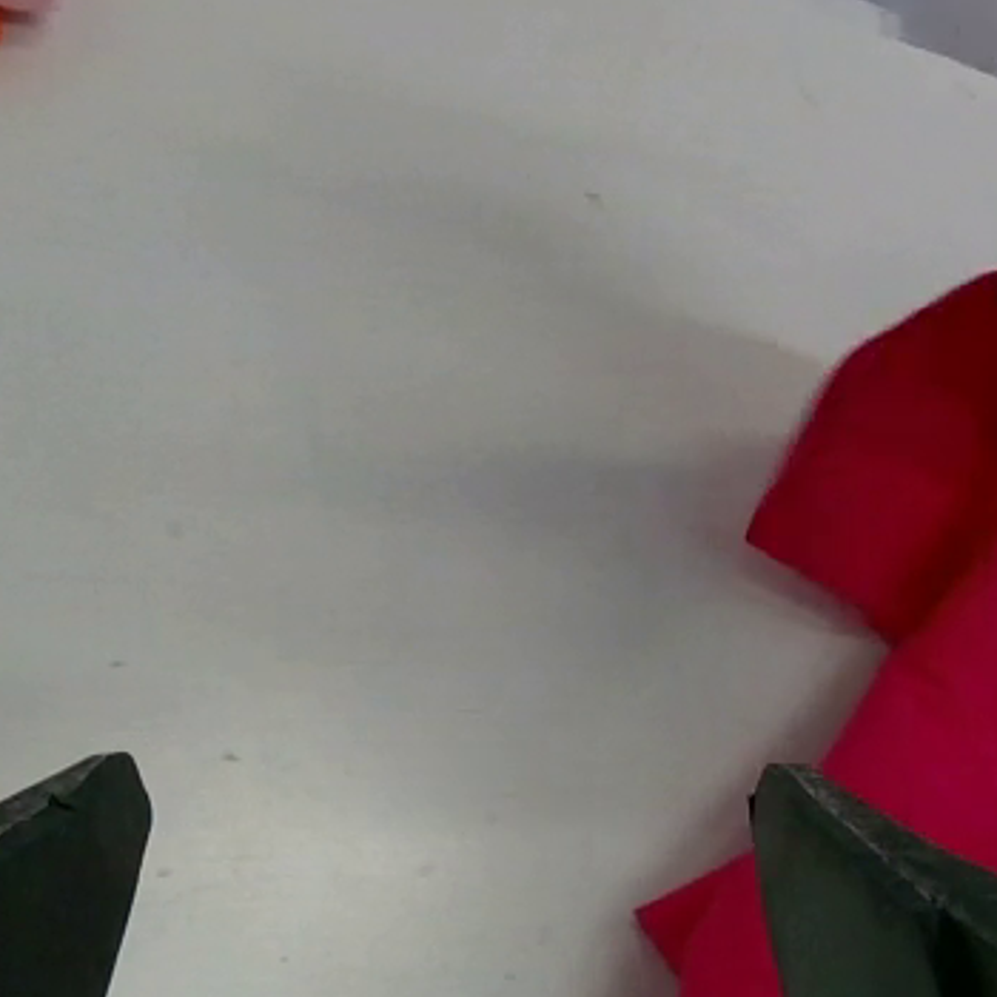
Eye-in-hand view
From the tips of the fingers, how far forward along the approach axis is the red cloth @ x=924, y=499 in cm? Leave out the unit.
26.6
how far sideways is the red cloth from the tool tip
(Unit: cm)
right: 18.8
